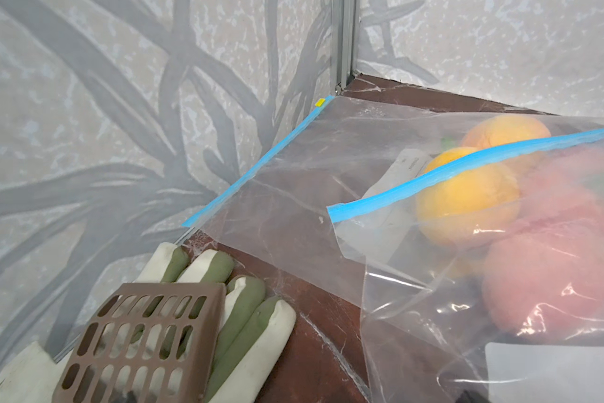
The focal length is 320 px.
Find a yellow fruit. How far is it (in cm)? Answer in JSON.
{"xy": [466, 208], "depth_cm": 22.6}
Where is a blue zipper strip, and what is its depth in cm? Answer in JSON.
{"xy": [221, 198], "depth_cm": 33.4}
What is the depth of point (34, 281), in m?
0.25
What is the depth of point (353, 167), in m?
0.35
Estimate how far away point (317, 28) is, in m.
0.45
